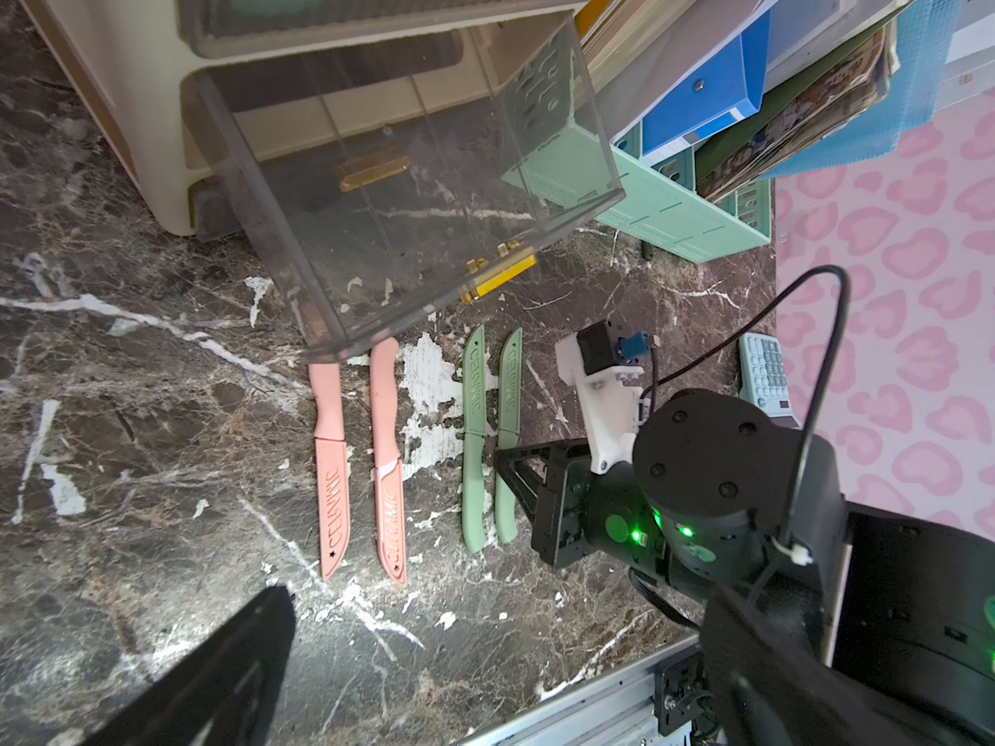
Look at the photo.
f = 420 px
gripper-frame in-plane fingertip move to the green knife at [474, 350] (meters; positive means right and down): [-0.018, 0.053]
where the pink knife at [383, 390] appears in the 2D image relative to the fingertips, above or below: above
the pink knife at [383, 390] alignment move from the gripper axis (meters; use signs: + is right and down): [-0.080, 0.057]
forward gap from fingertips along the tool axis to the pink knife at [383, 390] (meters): 0.197
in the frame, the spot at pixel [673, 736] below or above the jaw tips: below
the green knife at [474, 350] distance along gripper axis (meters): 0.253
